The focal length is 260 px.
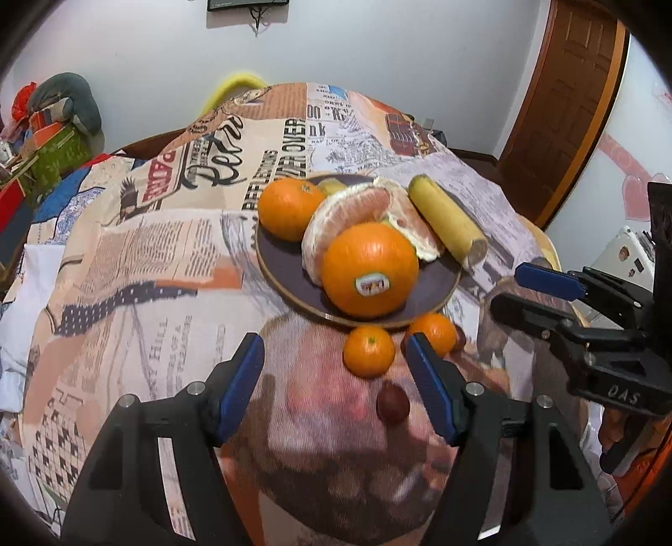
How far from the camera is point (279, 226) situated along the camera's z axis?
203mm

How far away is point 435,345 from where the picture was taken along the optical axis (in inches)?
6.07

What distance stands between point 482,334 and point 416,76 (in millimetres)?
1717

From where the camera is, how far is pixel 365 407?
0.482 feet

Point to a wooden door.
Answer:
[563, 97]

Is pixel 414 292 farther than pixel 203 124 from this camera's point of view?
No

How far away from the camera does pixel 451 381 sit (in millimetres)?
75

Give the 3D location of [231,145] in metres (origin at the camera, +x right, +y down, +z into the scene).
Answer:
(-0.190, -0.226, 0.398)

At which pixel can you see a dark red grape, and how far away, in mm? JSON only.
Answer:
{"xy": [392, 400], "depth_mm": 139}

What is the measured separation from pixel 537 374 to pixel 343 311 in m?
0.187

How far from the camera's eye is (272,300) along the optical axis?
192 mm

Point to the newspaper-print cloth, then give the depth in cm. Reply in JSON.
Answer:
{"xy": [167, 261], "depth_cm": 19.6}

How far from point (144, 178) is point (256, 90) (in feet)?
1.347

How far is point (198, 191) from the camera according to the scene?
0.266 m

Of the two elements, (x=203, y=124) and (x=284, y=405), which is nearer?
(x=284, y=405)

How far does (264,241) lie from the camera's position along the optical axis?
21.6 cm

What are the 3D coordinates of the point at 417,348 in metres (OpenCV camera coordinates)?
(0.032, 0.031, 0.097)

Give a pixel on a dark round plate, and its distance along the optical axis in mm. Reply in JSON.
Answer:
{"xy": [290, 269], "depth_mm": 209}

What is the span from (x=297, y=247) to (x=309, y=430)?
0.490 ft

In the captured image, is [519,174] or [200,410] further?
[519,174]

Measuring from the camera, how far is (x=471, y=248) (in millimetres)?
198

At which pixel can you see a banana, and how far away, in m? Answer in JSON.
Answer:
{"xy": [444, 221], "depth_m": 0.220}
